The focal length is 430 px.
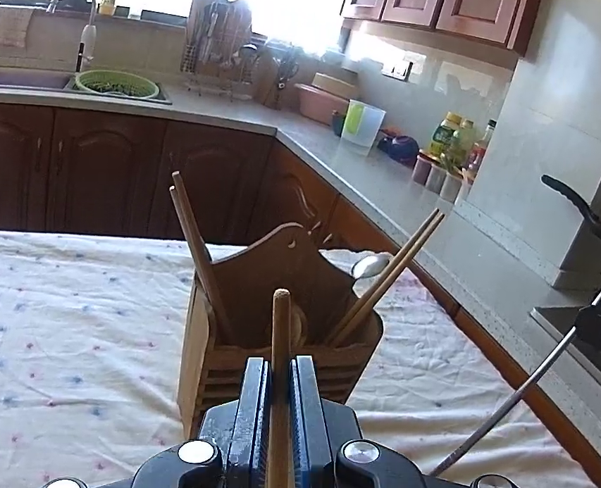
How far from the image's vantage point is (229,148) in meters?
1.37

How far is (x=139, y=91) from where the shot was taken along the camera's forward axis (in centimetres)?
132.0

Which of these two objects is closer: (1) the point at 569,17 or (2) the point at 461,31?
(1) the point at 569,17

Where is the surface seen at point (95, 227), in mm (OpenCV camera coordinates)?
(-666, -59, 1310)

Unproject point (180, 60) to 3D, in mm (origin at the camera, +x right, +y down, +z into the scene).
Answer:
(-485, -761, 1632)

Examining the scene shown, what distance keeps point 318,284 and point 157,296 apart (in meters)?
0.23

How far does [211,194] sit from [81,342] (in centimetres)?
106.4

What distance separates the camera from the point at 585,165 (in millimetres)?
775

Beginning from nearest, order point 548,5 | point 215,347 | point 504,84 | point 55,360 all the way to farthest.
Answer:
point 215,347 → point 55,360 → point 548,5 → point 504,84

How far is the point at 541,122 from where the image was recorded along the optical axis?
881 millimetres

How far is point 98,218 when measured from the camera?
130.1 centimetres

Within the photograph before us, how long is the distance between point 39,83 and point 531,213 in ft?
5.31

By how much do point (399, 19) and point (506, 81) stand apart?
398 mm

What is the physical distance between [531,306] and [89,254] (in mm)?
720

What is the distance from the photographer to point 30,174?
1139 millimetres

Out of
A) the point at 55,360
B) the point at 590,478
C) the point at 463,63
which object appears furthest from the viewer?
the point at 463,63

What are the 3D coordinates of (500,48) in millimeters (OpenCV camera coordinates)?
(521, -503, 959)

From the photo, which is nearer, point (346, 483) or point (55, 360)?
point (346, 483)

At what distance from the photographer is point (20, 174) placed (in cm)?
112.2

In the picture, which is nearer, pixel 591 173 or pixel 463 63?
pixel 591 173

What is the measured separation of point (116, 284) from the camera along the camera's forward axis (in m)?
0.50

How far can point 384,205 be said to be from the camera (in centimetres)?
93.9

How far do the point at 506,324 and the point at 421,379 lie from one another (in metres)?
0.19
